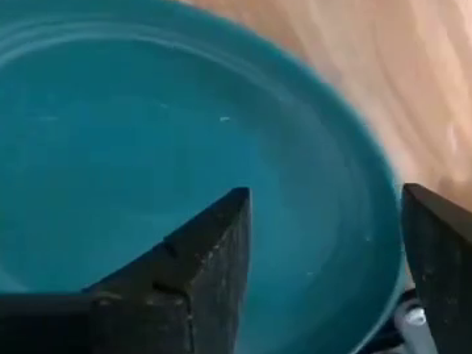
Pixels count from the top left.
- wrist-cam gripper alignment to the dark teal plate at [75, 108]: left 0.082 meters; up 0.013 meters
- axial distance tip to the dark teal plate: 0.042 meters
